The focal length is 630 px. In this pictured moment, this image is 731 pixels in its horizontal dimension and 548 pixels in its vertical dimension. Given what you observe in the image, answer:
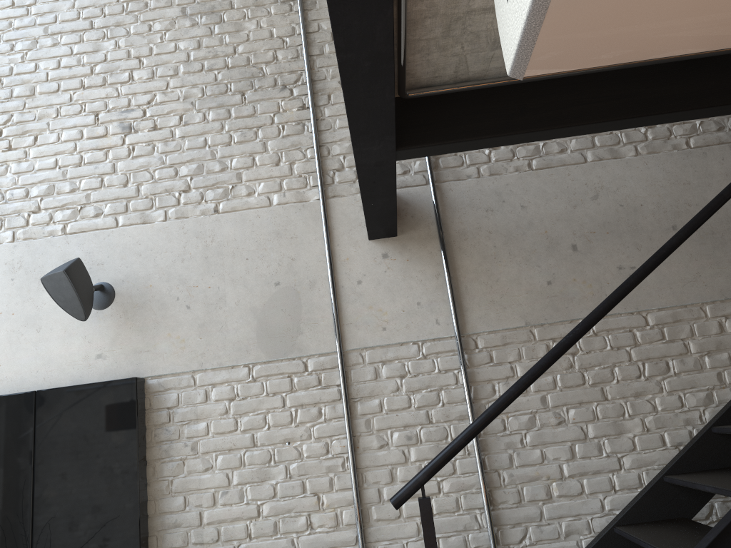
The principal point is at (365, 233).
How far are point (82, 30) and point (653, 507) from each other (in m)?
3.78

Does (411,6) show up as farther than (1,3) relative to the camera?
No

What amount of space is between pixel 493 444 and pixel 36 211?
2608mm

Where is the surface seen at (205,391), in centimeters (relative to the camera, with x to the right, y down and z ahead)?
(-76, 76, 302)

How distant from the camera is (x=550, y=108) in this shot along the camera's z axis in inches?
87.2

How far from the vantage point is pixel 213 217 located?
10.7ft

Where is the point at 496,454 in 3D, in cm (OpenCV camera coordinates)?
(60, 101, 288)

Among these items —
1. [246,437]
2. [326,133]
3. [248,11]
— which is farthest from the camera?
[248,11]

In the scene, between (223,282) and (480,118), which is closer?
(480,118)

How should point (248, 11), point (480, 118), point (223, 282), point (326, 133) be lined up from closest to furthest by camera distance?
point (480, 118), point (223, 282), point (326, 133), point (248, 11)

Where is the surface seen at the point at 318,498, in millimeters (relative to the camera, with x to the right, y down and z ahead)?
(-215, 1202, 2859)

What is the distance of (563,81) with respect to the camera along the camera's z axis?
7.35ft

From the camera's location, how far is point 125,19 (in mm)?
3645

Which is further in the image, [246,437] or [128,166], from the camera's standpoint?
[128,166]

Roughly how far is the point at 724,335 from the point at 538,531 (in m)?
1.27

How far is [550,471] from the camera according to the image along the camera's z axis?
9.30 feet

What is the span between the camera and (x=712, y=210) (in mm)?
2190

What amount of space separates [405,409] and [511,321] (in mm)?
659

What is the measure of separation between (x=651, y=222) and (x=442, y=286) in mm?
1090

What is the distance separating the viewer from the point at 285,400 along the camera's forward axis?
2.99 m

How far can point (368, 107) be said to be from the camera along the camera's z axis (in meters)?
1.85

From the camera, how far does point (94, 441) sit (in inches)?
114

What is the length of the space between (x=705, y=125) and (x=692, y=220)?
1349mm
